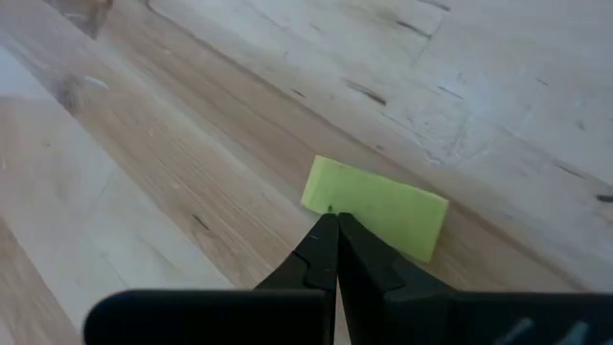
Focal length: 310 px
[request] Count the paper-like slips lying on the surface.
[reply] There is one slip on the surface.
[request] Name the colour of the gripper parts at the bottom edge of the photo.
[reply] The gripper parts are black.
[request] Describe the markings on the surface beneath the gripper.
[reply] It has a wood-grain look with dark streaks and knots.
[request] What's the length of the vector from the flat yellow-green slip located at column 378, row 208 to the spot at pixel column 90, row 142 in cm? No need to be exact.
[reply] 16
[request] how far is it the spot at pixel column 192, row 272 to the spot at pixel column 70, row 308
(in cm) No need to be exact.
[reply] 9
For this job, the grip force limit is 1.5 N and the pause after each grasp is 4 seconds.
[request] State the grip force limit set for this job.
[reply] The grip force limit is 1.5 N.
[request] Range to the spot at pixel column 121, row 50 in cm? No need to be exact.
[reply] 17
